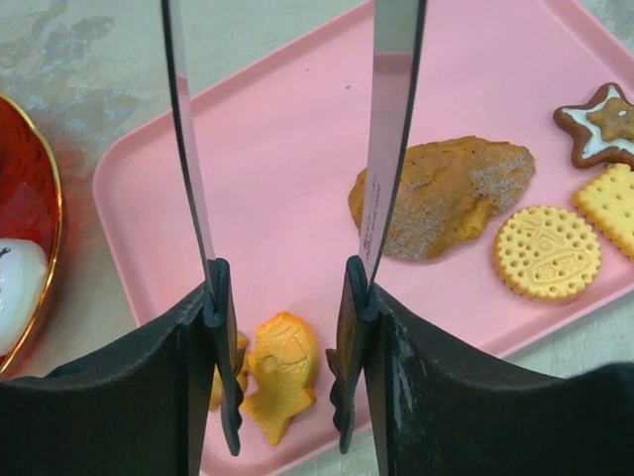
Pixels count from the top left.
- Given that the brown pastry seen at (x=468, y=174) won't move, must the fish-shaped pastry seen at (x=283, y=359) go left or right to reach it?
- Right.
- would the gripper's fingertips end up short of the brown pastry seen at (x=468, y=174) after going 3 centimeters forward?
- Yep.
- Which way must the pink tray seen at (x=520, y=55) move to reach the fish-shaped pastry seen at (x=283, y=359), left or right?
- Left.
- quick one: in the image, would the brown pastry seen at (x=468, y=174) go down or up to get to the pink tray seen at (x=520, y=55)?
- Up.
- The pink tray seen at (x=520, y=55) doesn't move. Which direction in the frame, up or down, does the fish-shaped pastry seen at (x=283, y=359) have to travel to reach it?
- Up.
